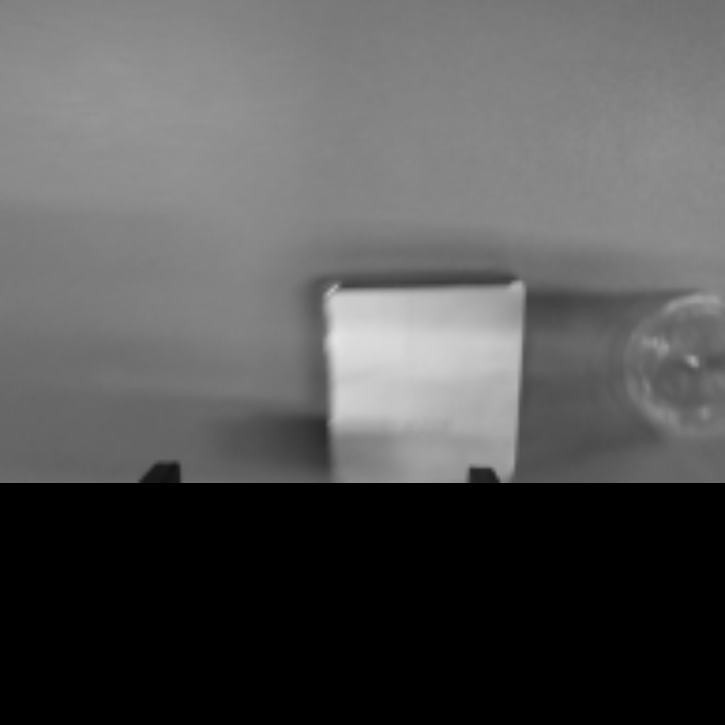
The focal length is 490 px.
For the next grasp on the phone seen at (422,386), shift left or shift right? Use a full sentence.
In the photo, the phone seen at (422,386) is found to the right of the gripper.
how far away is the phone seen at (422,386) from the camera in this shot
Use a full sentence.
Seen from the camera, the phone seen at (422,386) lies at a depth of 18.8cm.
